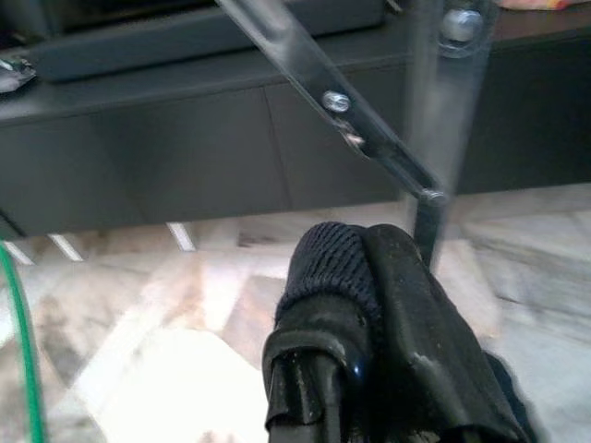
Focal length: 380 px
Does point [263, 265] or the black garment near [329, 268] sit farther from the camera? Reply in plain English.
From the camera's viewpoint, the farther of point [263, 265] and the black garment near [329, 268] is point [263, 265].
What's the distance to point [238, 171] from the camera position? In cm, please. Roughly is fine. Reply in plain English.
The z-distance from the camera to point [238, 171] is 84 cm.
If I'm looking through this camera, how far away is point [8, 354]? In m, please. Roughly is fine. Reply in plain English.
Along the camera's viewing axis, point [8, 354] is 1.03 m out.
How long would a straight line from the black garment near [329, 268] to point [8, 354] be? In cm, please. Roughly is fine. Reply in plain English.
A straight line from the black garment near [329, 268] to point [8, 354] would be 130 cm long.
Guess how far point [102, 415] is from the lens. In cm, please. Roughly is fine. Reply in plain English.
From the lens, point [102, 415] is about 86 cm away.
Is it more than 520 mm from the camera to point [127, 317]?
yep
